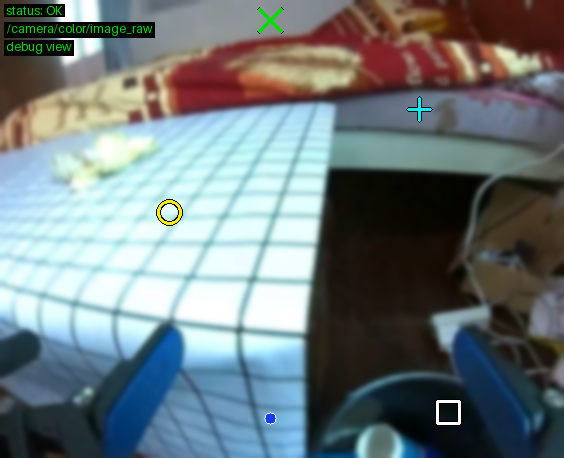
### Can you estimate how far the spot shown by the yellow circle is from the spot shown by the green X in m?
~1.976 meters

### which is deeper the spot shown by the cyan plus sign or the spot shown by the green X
The spot shown by the green X.

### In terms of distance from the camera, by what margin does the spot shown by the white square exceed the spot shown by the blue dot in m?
0.117 meters farther.

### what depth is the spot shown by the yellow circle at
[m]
Roughly 0.297 meters from the viewpoint.

